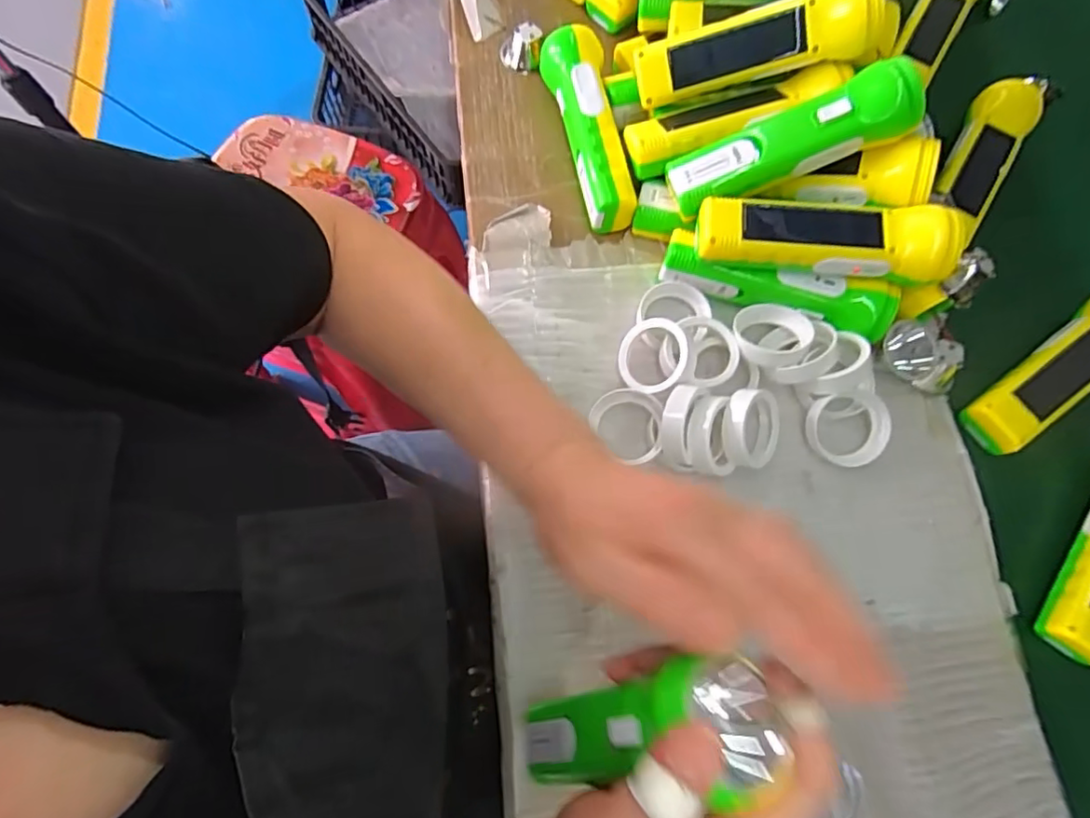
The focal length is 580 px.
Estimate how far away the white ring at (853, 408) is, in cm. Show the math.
Edge pixels: (804, 429), (892, 429)
Physical size ≈ 6.0 cm
Size in the image = 892 - 804 = 88 px
Depth = focal length * physical size / size in the image = 580 * 6.0 / 88 = 39.5 cm
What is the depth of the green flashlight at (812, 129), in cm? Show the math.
Edge pixels: (672, 193), (925, 84)
Physical size ≈ 18.7 cm
Size in the image = sqrt((925 - 672)^2 + (193 - 84)^2) = 275 px
Depth = focal length * physical size / size in the image = 580 * 18.7 / 275 = 39.4 cm
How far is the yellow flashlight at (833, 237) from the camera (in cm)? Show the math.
Edge pixels: (696, 237), (969, 243)
Physical size ≈ 17.8 cm
Size in the image = sqrt((969 - 696)^2 + (243 - 237)^2) = 273 px
Depth = focal length * physical size / size in the image = 580 * 17.8 / 273 = 37.8 cm
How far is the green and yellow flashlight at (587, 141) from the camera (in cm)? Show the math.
Edge pixels: (563, 25), (610, 233)
Physical size ≈ 16.6 cm
Size in the image = sqrt((610 - 563)^2 + (233 - 25)^2) = 213 px
Depth = focal length * physical size / size in the image = 580 * 16.6 / 213 = 45.2 cm
